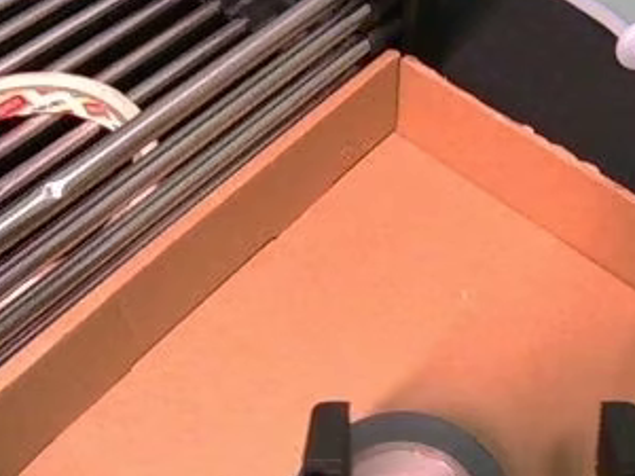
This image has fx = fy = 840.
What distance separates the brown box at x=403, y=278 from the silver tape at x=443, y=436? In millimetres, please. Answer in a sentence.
In the real scene, the brown box at x=403, y=278 and the silver tape at x=443, y=436 are separated by 70 millimetres, point to point.
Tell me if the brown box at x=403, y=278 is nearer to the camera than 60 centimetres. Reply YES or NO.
YES.
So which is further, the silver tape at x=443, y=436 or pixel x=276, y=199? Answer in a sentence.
Of the silver tape at x=443, y=436 and pixel x=276, y=199, the more distant from the viewpoint is pixel x=276, y=199.
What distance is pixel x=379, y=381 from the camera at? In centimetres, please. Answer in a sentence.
The range from the camera to pixel x=379, y=381 is 26.1 centimetres.
